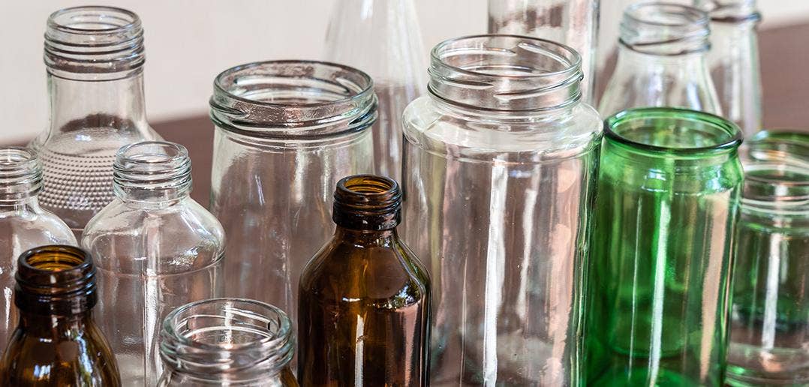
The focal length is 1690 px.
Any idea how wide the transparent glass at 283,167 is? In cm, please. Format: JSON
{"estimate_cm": 6.6}
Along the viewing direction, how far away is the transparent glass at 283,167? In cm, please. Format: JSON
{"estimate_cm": 70.0}
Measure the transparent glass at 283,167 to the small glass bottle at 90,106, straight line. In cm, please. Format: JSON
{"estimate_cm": 9.4}
